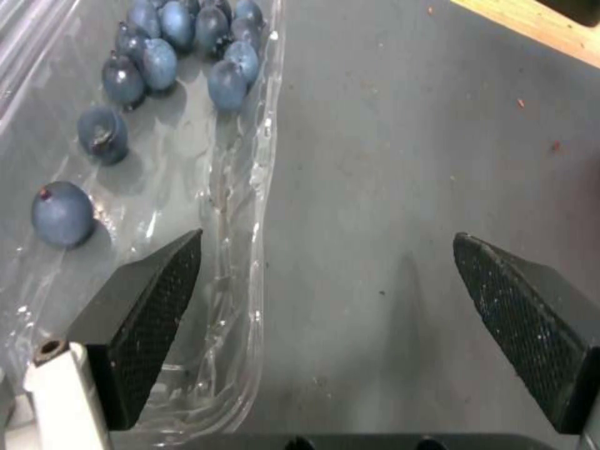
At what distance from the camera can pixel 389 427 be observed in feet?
0.37

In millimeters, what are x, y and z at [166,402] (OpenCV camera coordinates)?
(-47, 46, 105)

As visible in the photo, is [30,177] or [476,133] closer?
[30,177]

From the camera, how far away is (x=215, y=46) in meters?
0.18

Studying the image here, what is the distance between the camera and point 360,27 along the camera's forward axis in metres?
0.23

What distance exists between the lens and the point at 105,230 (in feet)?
0.42

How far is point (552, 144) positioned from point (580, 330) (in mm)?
182

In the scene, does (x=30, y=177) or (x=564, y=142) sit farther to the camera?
(x=564, y=142)

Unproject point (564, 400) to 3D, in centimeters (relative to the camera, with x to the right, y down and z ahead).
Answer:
(6.3, 3.1, 7.2)

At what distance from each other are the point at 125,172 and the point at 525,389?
192 millimetres

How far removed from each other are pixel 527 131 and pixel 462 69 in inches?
2.25

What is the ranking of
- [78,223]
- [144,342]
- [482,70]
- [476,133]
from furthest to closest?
[482,70] > [476,133] > [78,223] > [144,342]

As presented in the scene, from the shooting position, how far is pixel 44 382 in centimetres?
6.1

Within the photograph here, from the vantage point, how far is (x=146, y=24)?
172 mm

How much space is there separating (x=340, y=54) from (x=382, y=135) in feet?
0.21

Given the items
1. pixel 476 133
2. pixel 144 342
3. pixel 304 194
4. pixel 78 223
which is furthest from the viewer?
pixel 476 133

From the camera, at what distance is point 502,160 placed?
0.19m

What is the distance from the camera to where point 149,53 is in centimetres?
16.1

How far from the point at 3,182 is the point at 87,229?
4.5 centimetres

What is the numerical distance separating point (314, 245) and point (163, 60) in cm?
11.2

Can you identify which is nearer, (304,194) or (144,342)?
(144,342)

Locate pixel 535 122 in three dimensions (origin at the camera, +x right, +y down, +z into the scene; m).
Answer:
(0.166, -0.056, 0.214)

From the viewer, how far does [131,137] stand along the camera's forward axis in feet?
0.50
